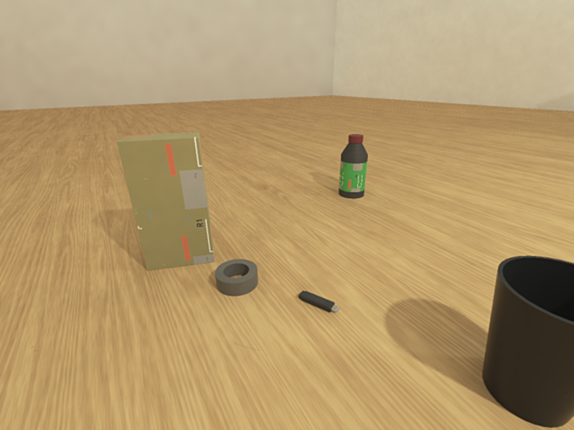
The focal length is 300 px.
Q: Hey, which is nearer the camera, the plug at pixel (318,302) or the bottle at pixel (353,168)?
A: The closer one is the plug.
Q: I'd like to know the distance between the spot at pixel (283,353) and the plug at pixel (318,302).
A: Looks like 74 mm.
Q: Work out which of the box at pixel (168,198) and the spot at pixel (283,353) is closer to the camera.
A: That would be the spot at pixel (283,353).
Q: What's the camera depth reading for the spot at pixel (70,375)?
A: It's roughly 267 mm from the lens.
